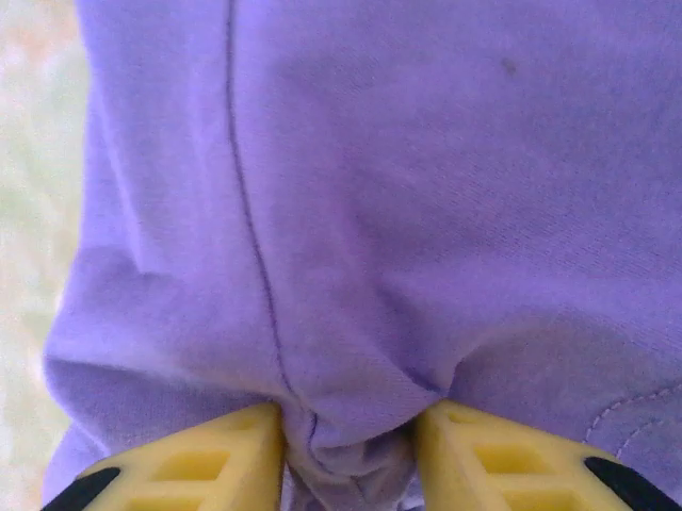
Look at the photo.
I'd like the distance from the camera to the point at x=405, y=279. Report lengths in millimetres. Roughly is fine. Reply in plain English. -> About 89 mm.
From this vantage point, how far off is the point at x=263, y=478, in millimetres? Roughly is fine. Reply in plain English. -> Roughly 72 mm.
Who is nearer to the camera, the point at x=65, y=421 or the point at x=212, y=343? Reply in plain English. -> Going with the point at x=212, y=343.
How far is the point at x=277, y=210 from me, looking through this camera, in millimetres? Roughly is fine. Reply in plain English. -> I'd say 84 mm.
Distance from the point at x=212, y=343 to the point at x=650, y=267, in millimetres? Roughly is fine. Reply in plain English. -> About 93 mm.
